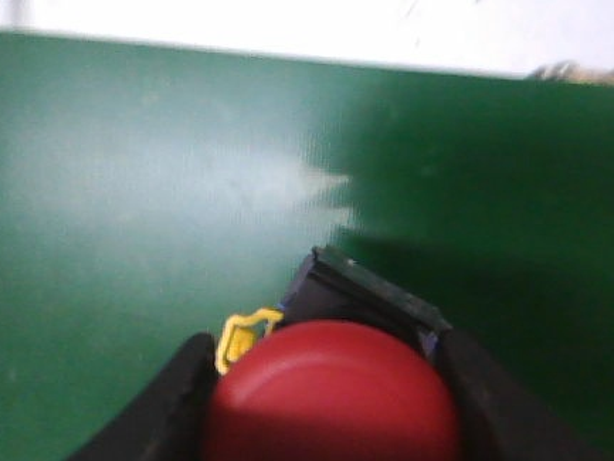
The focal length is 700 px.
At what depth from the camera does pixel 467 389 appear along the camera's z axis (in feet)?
0.311

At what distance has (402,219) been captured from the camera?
0.192 meters

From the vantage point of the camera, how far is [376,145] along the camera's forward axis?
0.190m

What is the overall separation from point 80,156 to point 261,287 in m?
0.063

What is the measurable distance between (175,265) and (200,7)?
0.113 m

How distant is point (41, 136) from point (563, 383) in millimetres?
160

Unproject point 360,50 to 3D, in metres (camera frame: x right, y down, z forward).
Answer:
(0.020, -0.067, 0.258)

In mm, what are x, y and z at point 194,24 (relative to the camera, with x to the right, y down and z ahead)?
(-42, -78, 263)

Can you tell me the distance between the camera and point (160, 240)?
199 millimetres

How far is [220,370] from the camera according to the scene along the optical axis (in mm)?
108

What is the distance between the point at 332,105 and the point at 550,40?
0.353 feet

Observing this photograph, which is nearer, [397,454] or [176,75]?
[397,454]

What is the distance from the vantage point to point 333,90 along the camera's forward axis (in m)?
0.190

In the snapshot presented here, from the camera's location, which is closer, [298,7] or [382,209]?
[382,209]

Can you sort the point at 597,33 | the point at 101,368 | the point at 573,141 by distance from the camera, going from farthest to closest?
the point at 597,33 > the point at 101,368 > the point at 573,141

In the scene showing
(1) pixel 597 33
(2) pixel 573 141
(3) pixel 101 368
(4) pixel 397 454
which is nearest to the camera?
(4) pixel 397 454

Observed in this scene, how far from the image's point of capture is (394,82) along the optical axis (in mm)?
188

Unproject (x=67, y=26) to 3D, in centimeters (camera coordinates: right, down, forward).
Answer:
(-9.2, -7.8, 26.8)

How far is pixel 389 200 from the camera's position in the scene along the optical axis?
7.55 inches

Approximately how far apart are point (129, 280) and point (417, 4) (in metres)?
0.144

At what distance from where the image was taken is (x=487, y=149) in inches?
7.37

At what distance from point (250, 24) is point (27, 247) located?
0.116 m

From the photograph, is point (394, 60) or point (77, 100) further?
point (394, 60)
